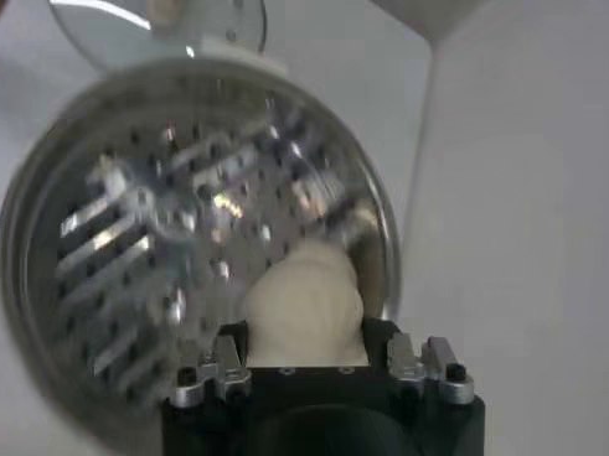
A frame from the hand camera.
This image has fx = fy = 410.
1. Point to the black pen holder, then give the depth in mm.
not in frame
